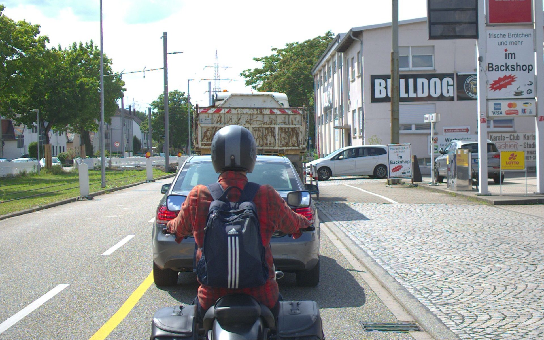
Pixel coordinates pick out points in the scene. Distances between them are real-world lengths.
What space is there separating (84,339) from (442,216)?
13098 millimetres

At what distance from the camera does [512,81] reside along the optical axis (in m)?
25.6

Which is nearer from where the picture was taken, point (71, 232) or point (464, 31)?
point (71, 232)

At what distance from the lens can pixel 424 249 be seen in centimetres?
1438

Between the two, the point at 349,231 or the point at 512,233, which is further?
the point at 349,231

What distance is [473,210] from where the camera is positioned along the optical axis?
21.6 meters

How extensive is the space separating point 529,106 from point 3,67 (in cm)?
3930

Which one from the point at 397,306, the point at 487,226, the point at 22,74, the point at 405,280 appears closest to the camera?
the point at 397,306

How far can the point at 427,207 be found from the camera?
74.7 feet

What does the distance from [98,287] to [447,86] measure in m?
40.6

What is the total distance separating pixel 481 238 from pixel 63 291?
744cm

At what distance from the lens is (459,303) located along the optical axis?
31.1 ft

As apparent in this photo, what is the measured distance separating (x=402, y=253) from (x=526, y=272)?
114 inches

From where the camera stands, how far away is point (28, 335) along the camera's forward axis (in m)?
8.09

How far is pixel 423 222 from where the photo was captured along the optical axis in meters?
19.2

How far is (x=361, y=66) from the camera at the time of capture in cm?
5576

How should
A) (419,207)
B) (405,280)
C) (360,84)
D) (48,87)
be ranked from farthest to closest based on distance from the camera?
(48,87)
(360,84)
(419,207)
(405,280)

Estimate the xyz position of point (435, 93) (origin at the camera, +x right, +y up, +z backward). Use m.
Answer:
(8.45, 3.72, -49.56)

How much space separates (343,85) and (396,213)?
150ft

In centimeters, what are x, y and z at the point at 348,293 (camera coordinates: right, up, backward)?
(85, -137, -1059)

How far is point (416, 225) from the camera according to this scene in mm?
18436

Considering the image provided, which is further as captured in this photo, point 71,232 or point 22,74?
point 22,74

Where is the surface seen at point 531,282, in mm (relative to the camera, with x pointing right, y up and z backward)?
(2869, -1262, -10643)
